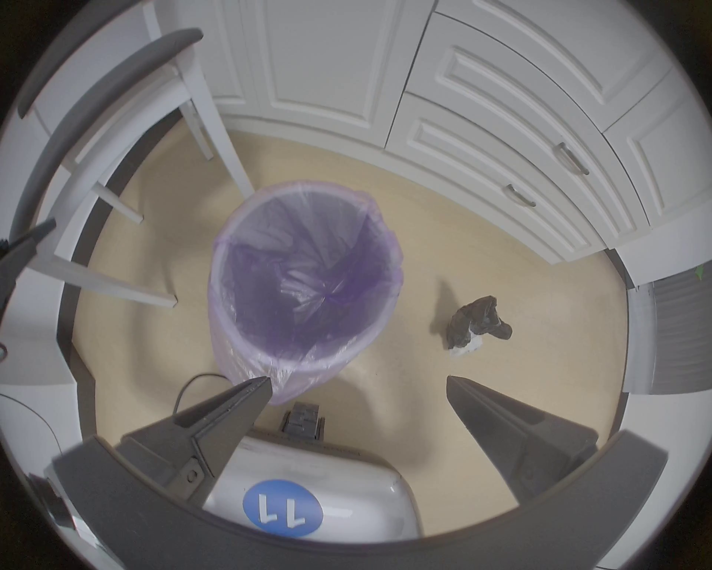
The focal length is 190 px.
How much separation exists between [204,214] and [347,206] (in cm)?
49.2

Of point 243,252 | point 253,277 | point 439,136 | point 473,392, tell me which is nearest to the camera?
point 473,392

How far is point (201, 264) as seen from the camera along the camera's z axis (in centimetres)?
42.5

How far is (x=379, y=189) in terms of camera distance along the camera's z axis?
0.534m

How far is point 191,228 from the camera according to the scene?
0.440 meters

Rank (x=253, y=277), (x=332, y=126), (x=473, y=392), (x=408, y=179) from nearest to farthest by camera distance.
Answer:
(x=473, y=392)
(x=253, y=277)
(x=332, y=126)
(x=408, y=179)

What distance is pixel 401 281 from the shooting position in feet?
0.734

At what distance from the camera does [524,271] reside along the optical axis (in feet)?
1.809

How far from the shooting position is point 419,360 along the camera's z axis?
0.448 m

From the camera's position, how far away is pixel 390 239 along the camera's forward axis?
9.23 inches

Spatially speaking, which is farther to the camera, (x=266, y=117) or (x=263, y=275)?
(x=266, y=117)

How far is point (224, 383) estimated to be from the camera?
37.7 centimetres

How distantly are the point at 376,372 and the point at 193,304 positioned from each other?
495 mm

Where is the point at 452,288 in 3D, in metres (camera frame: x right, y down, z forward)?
(0.271, 0.008, 0.499)

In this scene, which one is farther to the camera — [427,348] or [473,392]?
[427,348]

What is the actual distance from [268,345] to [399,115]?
0.534m

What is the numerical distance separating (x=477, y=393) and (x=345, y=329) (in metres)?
0.180

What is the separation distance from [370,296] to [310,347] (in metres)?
0.098

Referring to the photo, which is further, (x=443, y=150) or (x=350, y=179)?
(x=350, y=179)

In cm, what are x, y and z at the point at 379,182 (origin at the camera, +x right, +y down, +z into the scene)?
(7.3, -31.4, 53.9)

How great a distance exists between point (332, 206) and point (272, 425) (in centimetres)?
47.7

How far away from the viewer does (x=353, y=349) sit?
0.200 meters

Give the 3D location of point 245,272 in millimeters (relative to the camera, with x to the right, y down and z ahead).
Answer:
(-154, -18, 247)
